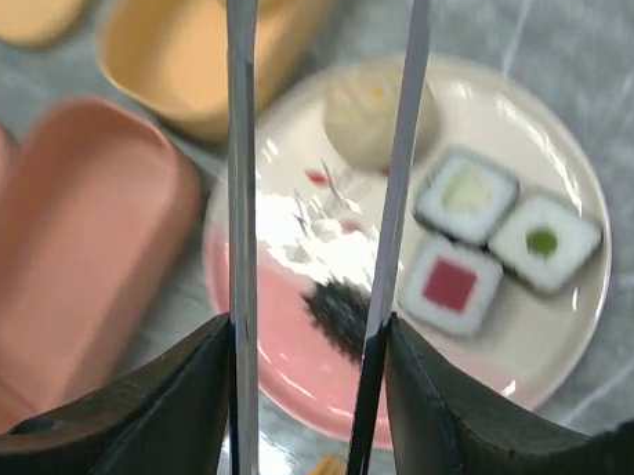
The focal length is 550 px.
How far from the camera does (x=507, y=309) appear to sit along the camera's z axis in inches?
10.66

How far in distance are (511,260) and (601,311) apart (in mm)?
51

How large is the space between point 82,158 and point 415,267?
219 millimetres

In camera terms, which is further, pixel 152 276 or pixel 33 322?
pixel 33 322

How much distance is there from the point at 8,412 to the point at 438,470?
1.025ft

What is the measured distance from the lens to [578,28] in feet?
0.999

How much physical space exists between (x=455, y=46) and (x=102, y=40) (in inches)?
7.99

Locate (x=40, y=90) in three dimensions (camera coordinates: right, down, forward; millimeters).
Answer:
(-187, -99, 372)

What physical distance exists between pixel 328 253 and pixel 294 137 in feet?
0.234

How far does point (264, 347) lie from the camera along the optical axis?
29.4cm

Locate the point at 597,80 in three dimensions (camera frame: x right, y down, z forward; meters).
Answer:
(0.153, -0.086, 0.296)

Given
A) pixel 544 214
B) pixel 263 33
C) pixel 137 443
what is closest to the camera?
pixel 137 443

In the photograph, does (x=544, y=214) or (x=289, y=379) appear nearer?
(x=544, y=214)

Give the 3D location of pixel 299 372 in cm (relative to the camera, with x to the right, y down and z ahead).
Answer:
(-1.0, 7.2, 28.7)

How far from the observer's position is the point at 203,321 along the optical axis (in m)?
0.312

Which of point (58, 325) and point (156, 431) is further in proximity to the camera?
point (58, 325)

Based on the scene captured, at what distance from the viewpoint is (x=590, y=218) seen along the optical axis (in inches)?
9.90

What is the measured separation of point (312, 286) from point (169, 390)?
20.3 centimetres

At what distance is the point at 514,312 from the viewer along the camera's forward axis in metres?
0.270

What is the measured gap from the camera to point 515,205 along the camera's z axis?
261 mm

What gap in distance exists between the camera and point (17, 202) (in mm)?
322

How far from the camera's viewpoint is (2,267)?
33.1cm

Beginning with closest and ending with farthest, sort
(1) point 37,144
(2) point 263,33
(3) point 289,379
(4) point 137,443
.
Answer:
1. (4) point 137,443
2. (3) point 289,379
3. (1) point 37,144
4. (2) point 263,33
